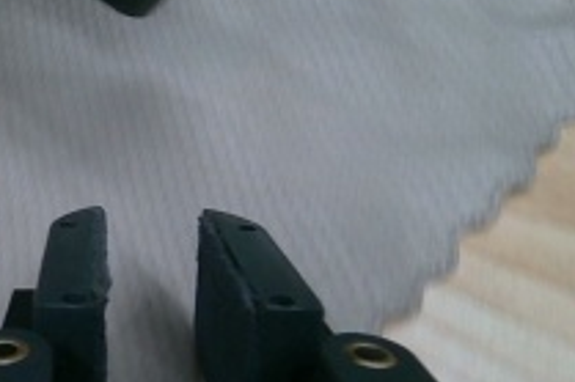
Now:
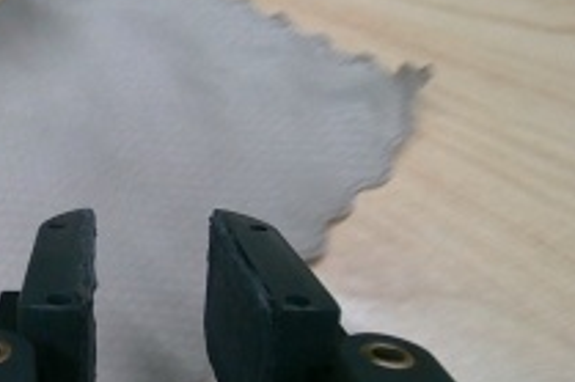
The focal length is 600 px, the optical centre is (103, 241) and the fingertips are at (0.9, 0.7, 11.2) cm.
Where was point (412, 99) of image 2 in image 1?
out of view
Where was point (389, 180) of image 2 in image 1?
out of view
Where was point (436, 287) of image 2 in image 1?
out of view
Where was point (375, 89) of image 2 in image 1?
out of view
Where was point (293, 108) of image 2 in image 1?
[483, 31]
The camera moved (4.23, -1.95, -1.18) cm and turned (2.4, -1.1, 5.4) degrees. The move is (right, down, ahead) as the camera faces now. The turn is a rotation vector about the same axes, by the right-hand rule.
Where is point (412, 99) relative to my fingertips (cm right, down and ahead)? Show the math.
Match in image 1: out of view, so can't triangulate
Depth by eye ≈ 15.9 cm
Right of the camera = (x - centre x) · depth / focal length = (412 - 103) · 15.9 / 600 = 8.2 cm
Down from the camera = (y - centre y) · depth / focal length = (99 - 241) · 15.9 / 600 = -3.8 cm
From the fingertips = (right, down, depth) - fingertips = (8.2, -3.8, 15.9) - (0.9, 0.7, 11.2) = (7.3, -4.5, 4.7) cm
Between the fingers? no
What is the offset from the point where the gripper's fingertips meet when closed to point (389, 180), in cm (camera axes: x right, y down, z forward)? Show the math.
Match in image 1: out of view, so can't triangulate
Depth by eye ≈ 14.7 cm
Right of the camera = (x - centre x) · depth / focal length = (389 - 103) · 14.7 / 600 = 7.0 cm
Down from the camera = (y - centre y) · depth / focal length = (180 - 241) · 14.7 / 600 = -1.5 cm
From the fingertips = (right, down, depth) - fingertips = (7.0, -1.5, 14.7) - (0.9, 0.7, 11.2) = (6.1, -2.2, 3.5) cm
Between the fingers? no
